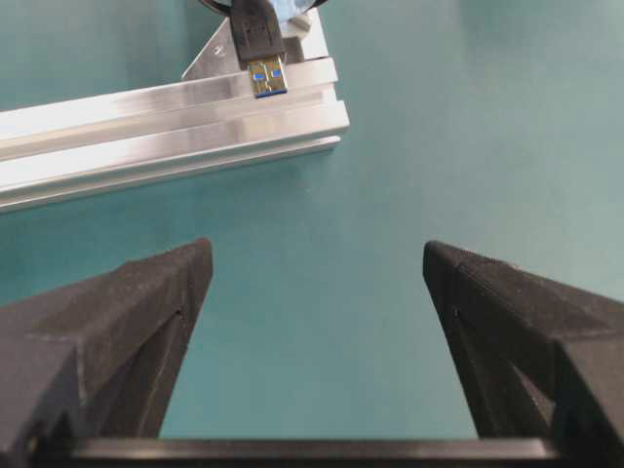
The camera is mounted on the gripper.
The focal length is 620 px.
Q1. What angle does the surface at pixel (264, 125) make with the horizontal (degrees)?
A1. About 0°

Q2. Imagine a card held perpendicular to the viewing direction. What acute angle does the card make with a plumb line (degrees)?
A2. About 76°

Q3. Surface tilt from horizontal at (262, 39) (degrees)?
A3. About 6°

